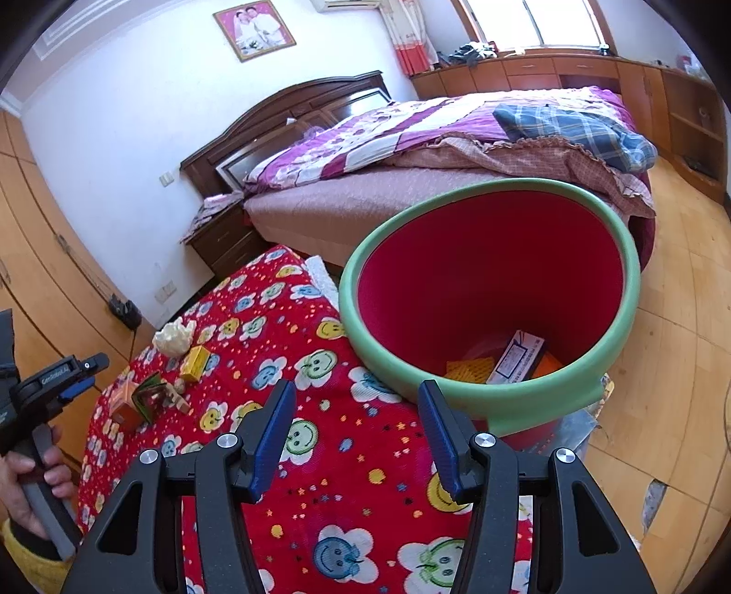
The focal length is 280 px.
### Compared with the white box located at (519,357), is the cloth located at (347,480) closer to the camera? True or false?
True

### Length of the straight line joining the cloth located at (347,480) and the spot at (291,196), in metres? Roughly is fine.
I'd say 1.27 metres.

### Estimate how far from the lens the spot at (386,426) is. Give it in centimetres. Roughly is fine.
It's about 15 centimetres away.

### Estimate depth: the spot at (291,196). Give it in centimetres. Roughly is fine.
The depth is 119 centimetres.

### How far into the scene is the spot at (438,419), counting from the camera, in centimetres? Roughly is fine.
9 centimetres from the camera.

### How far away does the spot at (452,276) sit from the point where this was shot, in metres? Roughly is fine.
0.33 metres, roughly.

